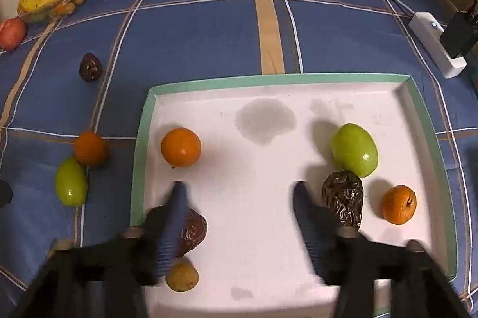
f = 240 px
What distance is the green fruit near (355, 152) from the camera at? Measure in centimetres.

17.7

Does the orange near (181, 146) measure less than 1 cm from side to side? Yes or no?

no

Straight-line distance, the green fruit near (355, 152) to the white tray near (259, 289)? Measure in centimetres.

13.7

